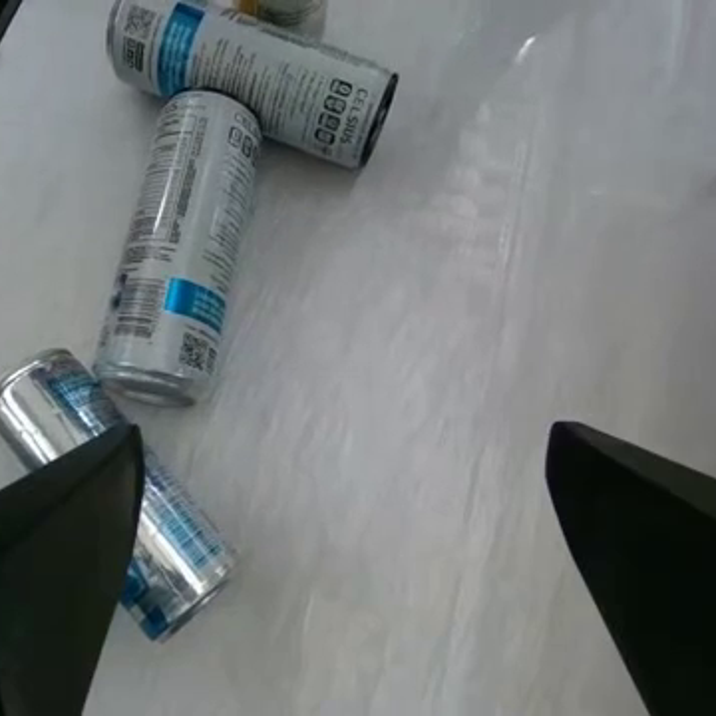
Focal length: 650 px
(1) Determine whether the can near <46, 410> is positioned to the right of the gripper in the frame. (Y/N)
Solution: N.
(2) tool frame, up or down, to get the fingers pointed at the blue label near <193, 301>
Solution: You'd move down.
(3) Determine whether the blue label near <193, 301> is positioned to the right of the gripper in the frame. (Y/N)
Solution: N.
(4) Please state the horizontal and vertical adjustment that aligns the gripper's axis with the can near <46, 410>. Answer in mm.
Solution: You'd move 119 millimetres to the left and 72 millimetres down.
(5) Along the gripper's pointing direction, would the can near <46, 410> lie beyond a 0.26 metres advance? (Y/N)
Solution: N.
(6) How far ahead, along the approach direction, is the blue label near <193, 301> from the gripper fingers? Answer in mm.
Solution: Roughly 198 millimetres ahead of the tips.
